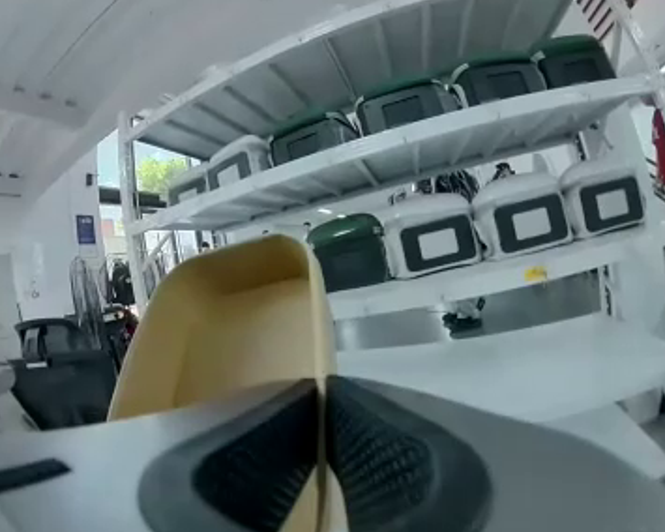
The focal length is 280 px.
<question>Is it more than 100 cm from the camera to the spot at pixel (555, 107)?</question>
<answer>no</answer>
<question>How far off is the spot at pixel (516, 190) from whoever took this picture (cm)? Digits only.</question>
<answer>75.9</answer>
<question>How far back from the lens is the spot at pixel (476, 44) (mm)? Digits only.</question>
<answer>880</answer>
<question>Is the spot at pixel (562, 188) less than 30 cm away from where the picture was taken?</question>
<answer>no</answer>
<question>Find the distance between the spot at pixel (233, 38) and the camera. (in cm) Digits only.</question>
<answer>136.6</answer>
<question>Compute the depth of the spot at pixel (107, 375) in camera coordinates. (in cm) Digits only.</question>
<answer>85.3</answer>
